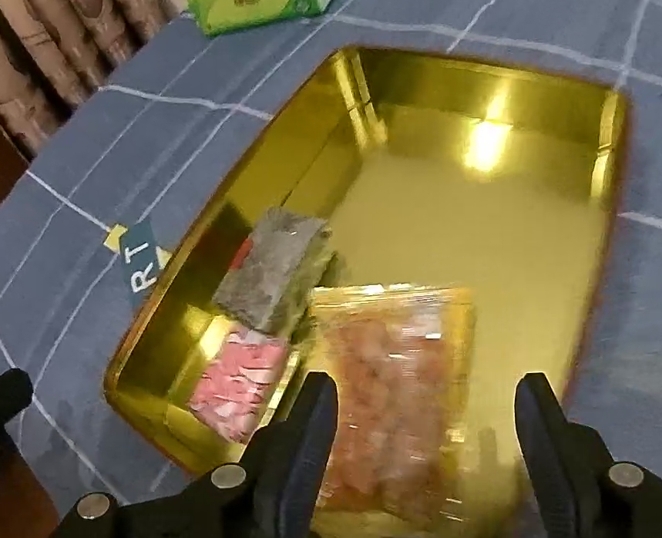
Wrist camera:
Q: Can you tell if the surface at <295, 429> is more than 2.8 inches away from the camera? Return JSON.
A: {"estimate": true}
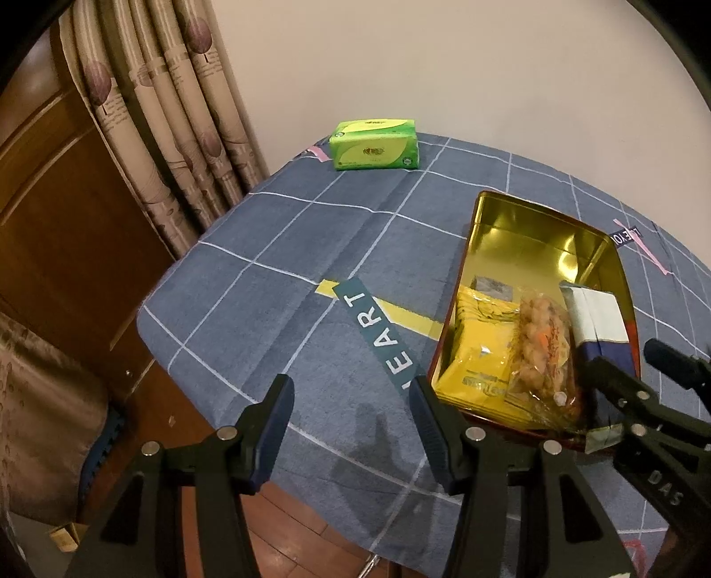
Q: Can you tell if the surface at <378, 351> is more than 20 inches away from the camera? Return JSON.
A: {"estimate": false}
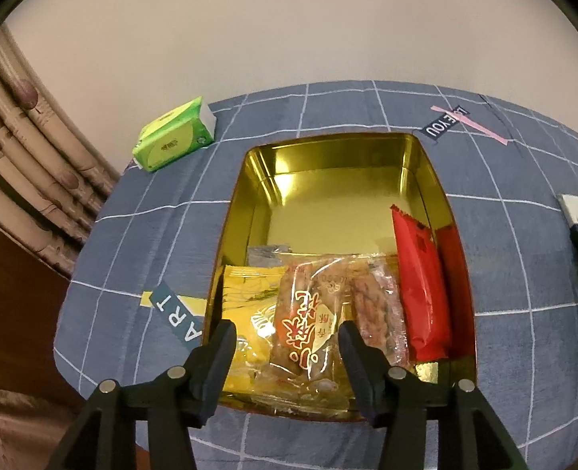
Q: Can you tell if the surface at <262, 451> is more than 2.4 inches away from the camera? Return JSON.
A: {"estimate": true}
